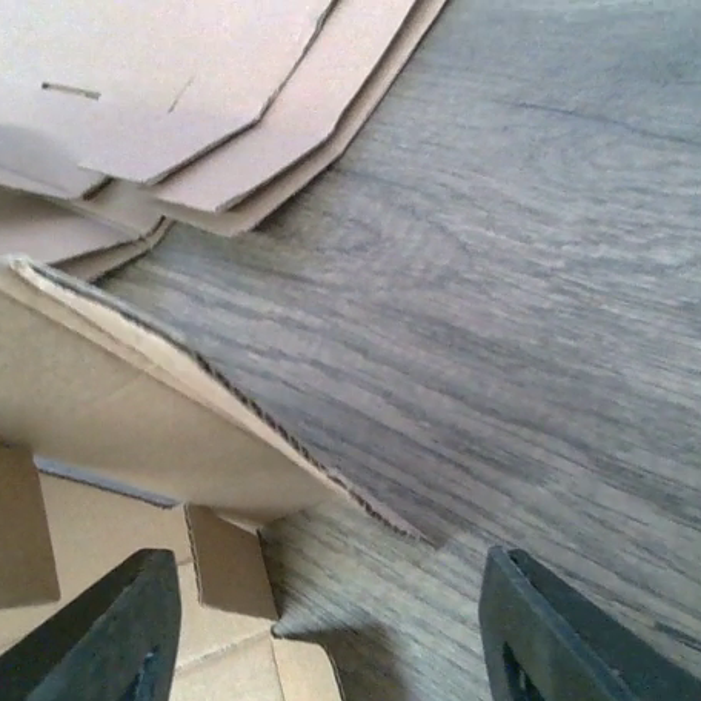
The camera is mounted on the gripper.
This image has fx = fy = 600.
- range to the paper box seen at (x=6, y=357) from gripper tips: 6.0 cm
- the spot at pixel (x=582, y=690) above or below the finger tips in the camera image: below
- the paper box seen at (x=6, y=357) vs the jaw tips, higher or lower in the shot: higher
